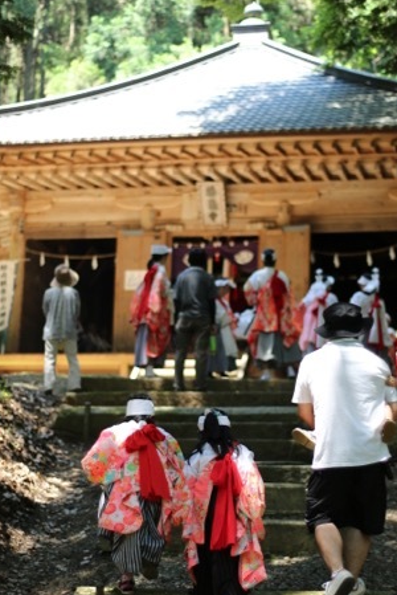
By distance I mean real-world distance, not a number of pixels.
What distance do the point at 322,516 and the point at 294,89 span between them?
13207mm

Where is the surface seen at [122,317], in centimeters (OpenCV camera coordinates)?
(-121, 32, 1544)

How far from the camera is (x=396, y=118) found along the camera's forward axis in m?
14.2

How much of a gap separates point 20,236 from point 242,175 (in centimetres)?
389

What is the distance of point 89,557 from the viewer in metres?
6.66

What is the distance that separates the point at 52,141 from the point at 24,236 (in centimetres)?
261

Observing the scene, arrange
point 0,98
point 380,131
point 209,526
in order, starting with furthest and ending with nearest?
point 0,98 → point 380,131 → point 209,526

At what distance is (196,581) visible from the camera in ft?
16.9

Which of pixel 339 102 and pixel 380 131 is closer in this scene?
pixel 380 131

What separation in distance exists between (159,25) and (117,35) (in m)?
2.01

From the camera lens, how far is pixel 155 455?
530 centimetres

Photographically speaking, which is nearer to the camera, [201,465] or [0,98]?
[201,465]

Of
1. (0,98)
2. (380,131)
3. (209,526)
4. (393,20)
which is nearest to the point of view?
(209,526)

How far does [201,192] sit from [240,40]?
5.88 metres

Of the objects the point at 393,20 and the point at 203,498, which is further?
the point at 393,20

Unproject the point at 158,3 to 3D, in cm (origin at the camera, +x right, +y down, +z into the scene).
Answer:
(-174, -1274, 4244)

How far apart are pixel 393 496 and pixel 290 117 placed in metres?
8.10

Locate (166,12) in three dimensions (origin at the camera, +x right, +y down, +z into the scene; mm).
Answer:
(-1403, -12373, 42539)

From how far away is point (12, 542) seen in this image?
7.02 m

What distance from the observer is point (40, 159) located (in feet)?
47.0

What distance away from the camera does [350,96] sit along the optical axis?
646 inches

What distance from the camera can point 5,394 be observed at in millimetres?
10197

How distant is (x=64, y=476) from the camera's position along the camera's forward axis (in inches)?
351
